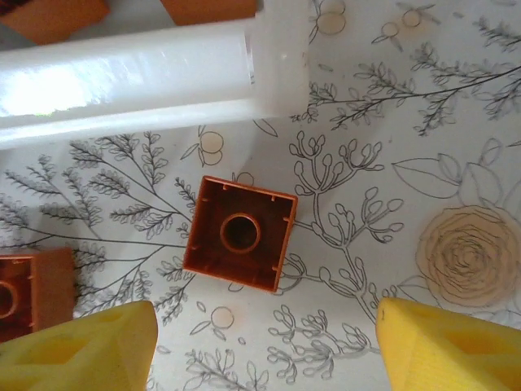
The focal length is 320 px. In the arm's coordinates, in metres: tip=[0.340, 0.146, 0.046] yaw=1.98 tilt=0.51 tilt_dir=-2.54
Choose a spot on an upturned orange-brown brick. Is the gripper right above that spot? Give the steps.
Upturned orange-brown brick: at (240, 232)
Spot straight below the gripper: (274, 291)
Offset right in the image ≈ -0.010 m
Offset up in the image ≈ 0.024 m
Image right, in the arm's axes = (cos(yaw), sin(yaw)) = (cos(1.98), sin(1.98)) = (-0.398, 0.917)
Image up, in the arm's axes = (-sin(yaw), cos(yaw)) = (-0.917, -0.398)
Move = offset right · image right + offset up · image up = -0.010 · (-0.398, 0.917) + 0.024 · (-0.917, -0.398) = (-0.018, -0.019) m
Target = tip + move = (0.340, 0.146) + (-0.018, -0.019) = (0.322, 0.127) m
Distance to move = √((-0.018)² + (-0.019)²) = 0.026 m
Lined up (within 0.02 m)? 0.026 ≥ 0.02, so no
